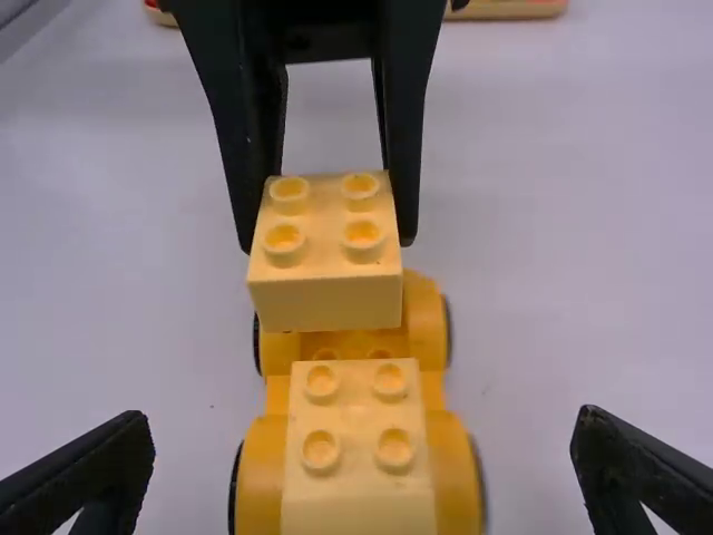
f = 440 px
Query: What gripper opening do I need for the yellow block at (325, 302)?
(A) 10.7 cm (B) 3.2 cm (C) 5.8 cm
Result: B
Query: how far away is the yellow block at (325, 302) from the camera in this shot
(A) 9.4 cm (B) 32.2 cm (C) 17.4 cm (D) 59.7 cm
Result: A
